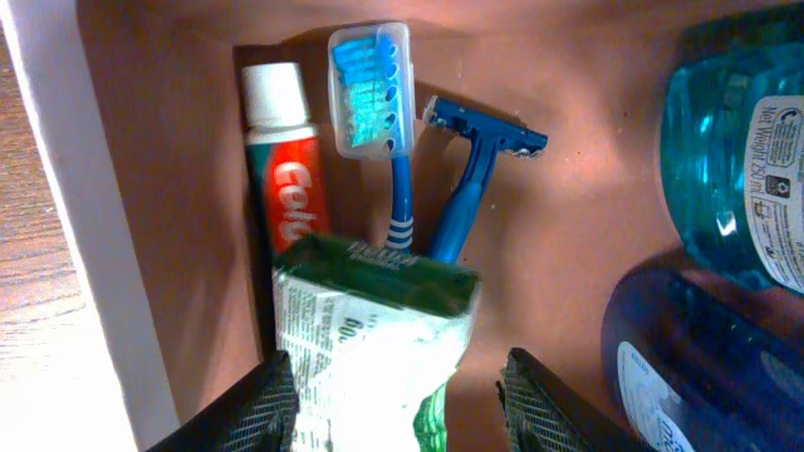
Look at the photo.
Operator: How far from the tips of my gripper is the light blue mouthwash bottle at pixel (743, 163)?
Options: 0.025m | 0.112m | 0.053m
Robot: 0.112m
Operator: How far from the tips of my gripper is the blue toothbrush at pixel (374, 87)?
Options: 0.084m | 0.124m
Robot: 0.084m
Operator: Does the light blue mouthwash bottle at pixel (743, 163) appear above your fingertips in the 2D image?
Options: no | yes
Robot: yes
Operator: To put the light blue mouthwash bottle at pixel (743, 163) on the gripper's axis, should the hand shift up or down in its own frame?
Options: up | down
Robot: up
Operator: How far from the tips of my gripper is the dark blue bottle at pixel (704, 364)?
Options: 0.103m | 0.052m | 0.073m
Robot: 0.103m
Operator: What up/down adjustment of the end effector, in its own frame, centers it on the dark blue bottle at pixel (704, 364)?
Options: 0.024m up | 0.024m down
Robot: 0.024m down
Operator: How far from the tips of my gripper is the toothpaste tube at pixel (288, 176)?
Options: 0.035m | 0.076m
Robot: 0.076m
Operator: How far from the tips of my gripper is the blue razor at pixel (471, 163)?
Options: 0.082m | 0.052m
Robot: 0.082m
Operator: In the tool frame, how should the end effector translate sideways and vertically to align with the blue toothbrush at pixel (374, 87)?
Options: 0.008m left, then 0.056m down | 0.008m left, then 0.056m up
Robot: 0.008m left, then 0.056m up
